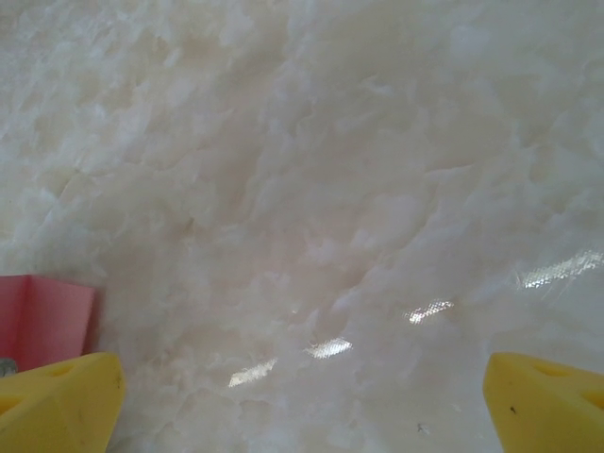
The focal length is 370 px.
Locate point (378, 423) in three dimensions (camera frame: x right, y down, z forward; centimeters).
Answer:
(3.8, 9.6, 18.4)

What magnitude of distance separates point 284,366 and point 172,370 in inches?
3.13

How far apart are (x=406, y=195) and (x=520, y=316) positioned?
0.256ft

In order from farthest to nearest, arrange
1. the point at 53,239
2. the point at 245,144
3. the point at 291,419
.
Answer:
the point at 53,239, the point at 245,144, the point at 291,419

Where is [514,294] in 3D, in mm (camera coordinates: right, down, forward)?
(98, 30, 170)

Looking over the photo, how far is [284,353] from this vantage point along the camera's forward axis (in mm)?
208

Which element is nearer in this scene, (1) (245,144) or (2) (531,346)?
(2) (531,346)

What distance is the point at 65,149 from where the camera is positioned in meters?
0.31

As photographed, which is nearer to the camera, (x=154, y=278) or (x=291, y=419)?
(x=291, y=419)

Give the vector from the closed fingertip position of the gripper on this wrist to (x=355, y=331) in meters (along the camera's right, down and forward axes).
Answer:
(0.027, 0.018, 0.102)

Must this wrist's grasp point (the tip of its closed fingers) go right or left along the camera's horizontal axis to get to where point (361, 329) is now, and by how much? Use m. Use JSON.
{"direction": "right", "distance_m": 0.030}

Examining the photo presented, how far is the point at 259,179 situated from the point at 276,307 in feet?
0.26

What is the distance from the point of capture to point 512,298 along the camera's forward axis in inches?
6.68

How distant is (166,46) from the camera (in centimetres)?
28.1

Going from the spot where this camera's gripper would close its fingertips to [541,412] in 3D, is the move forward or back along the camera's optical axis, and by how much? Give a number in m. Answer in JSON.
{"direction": "back", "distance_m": 0.020}

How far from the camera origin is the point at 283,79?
23.6 cm

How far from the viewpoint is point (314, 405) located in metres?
0.20

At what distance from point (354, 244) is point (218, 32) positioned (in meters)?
0.18

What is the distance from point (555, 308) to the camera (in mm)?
163

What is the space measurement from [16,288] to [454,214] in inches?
12.75

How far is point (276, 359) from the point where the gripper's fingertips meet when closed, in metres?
0.12

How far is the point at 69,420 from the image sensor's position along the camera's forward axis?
7.4 centimetres

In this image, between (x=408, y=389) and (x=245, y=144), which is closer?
(x=408, y=389)

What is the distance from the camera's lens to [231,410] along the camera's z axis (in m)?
0.22

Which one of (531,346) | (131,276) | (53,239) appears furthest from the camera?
(53,239)

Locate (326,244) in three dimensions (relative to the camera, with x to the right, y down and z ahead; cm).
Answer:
(1.3, 0.8, 20.9)

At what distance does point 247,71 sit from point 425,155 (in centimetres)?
13.3
